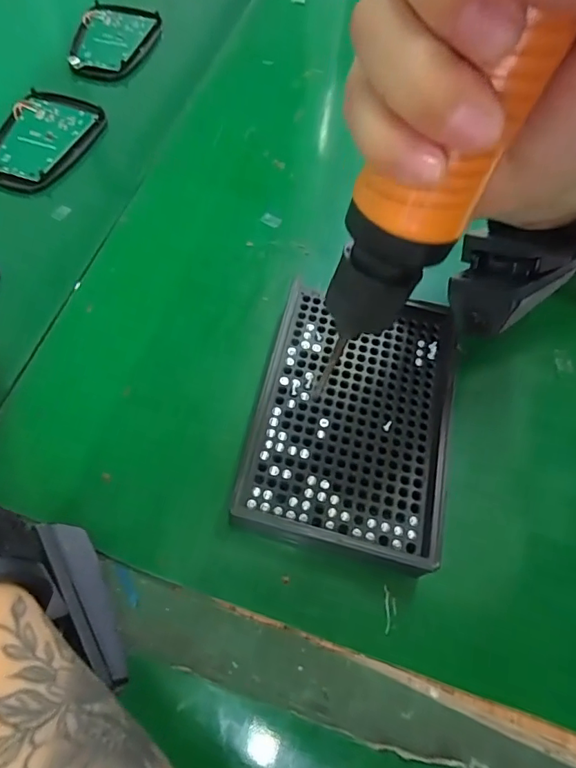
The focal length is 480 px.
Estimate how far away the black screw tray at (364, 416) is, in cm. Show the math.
Edges: (424, 302), (366, 556)
True size ≈ 13.4 cm
Size in the image = √((424 - 366)² + (556 - 302)²) = 261 px
Distance from the camera = focal length × true size / size in the image = 480 × 13.4 / 261 = 24.6 cm
